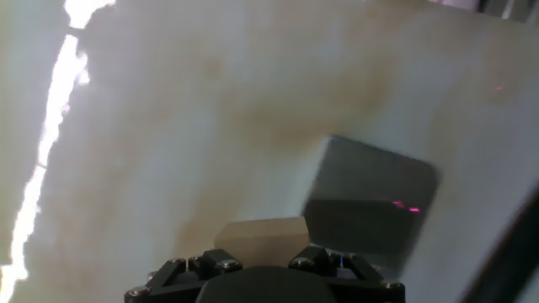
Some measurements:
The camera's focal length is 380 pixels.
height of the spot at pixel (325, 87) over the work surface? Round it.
It's 0 centimetres up.

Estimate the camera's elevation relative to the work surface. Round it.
It's 34 centimetres up.

